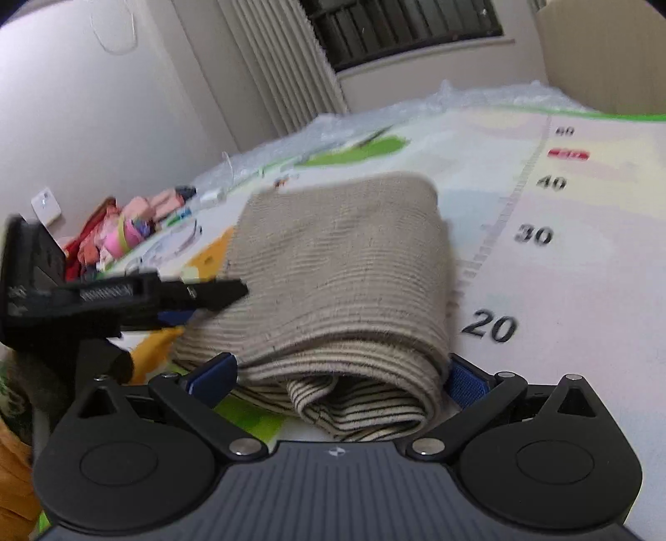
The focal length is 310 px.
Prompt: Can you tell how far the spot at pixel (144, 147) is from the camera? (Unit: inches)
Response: 56.0 in

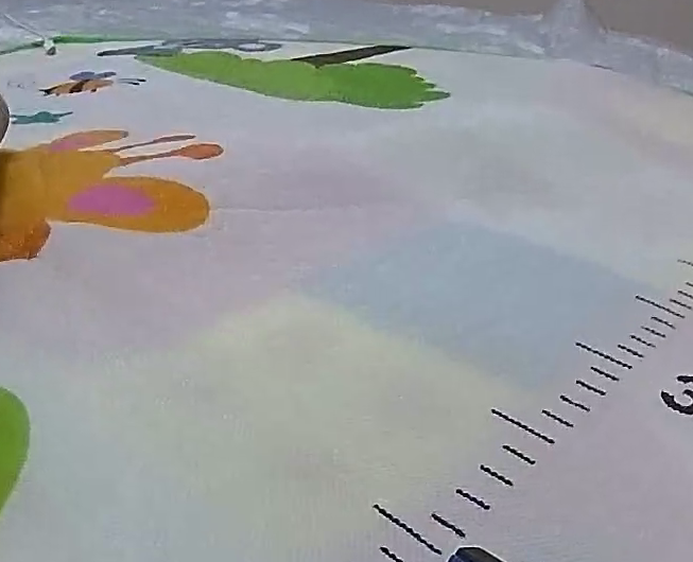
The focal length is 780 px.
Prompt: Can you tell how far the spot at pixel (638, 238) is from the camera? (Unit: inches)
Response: 13.0 in

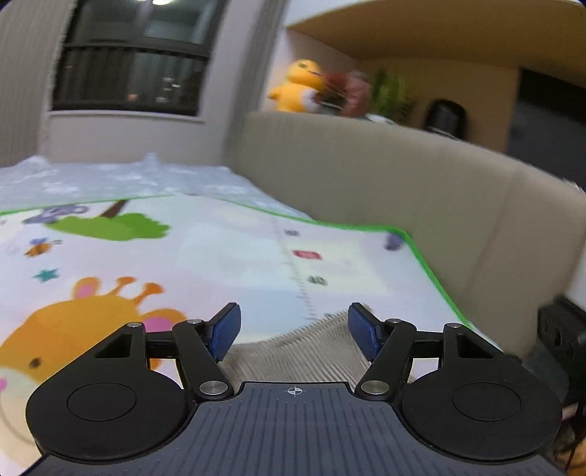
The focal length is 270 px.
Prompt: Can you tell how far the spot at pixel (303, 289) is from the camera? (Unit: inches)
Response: 16.4 in

